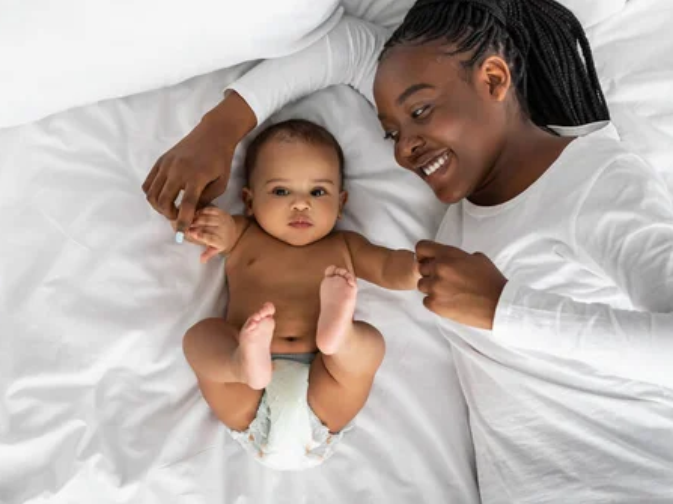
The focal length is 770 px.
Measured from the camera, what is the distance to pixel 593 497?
3.67 ft

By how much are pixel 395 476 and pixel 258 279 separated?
39 centimetres

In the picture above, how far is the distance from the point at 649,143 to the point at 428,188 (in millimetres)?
405

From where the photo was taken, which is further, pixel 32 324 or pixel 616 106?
pixel 616 106

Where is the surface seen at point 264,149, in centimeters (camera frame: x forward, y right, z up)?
(130, -12, 17)

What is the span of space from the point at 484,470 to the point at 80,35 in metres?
0.93

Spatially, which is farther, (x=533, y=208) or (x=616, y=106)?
(x=616, y=106)

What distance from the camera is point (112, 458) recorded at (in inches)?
45.1

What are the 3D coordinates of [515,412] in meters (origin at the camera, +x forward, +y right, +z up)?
(1.22, 0.28, -0.26)

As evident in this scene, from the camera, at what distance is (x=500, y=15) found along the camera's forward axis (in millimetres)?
1239

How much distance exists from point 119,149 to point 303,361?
49cm

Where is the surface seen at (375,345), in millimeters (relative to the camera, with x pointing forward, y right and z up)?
(1166, 59, -142)

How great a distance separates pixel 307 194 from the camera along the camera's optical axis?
1291 millimetres

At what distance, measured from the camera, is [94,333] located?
120 cm

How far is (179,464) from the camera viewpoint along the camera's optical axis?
1169 mm

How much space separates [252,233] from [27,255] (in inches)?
14.5

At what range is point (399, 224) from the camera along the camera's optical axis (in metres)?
1.37

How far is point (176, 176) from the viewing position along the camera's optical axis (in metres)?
1.21

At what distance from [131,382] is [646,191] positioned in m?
0.82

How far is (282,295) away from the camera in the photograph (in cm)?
127
